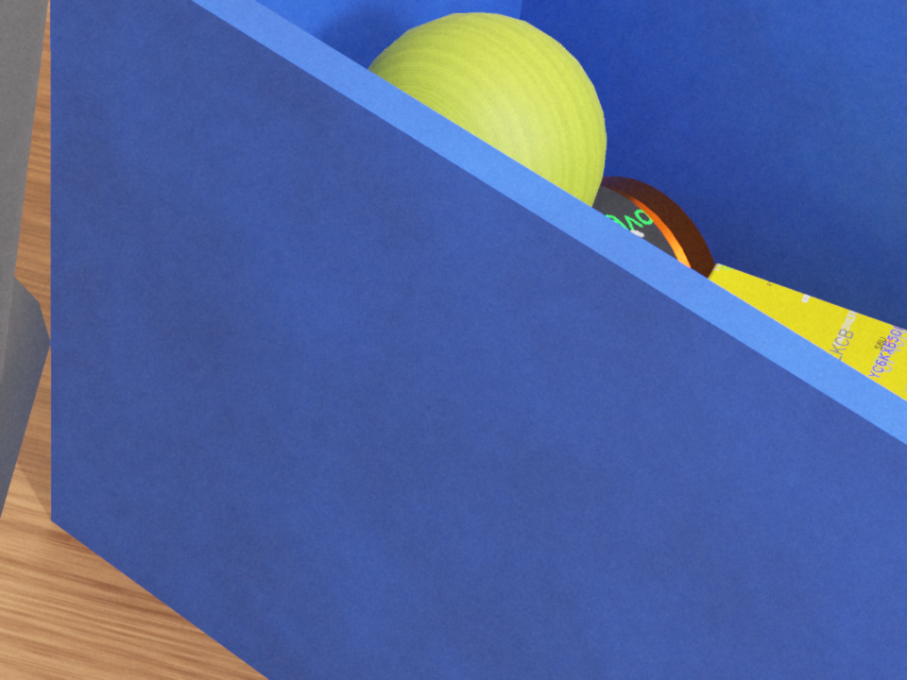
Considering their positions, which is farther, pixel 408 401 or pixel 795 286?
pixel 795 286

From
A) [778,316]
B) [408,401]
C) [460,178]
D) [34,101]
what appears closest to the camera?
[34,101]

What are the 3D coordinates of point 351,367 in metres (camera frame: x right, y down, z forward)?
(-0.025, 0.007, 0.810)

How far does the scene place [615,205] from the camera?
950 millimetres

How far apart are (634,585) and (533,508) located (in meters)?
0.032

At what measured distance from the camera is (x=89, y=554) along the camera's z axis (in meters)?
0.941

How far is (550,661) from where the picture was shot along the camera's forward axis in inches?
32.23

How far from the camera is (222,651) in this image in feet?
3.018

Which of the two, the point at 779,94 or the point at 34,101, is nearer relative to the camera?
the point at 34,101

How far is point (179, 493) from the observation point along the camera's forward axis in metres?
0.894

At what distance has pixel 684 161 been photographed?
3.213 feet

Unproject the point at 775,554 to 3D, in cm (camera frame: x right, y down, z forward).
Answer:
(7.3, 4.8, 73.8)

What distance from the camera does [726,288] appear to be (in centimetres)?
92.9

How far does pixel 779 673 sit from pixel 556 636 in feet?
0.237

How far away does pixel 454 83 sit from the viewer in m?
0.855

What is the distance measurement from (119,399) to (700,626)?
198mm

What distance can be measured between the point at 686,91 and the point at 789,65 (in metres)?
0.043

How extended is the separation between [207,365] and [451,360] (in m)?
0.095

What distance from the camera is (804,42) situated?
3.022ft

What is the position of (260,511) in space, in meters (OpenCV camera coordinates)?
(-0.051, 0.046, 0.872)

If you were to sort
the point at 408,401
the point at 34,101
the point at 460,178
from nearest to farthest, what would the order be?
1. the point at 34,101
2. the point at 460,178
3. the point at 408,401

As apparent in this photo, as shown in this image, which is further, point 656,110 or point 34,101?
point 656,110
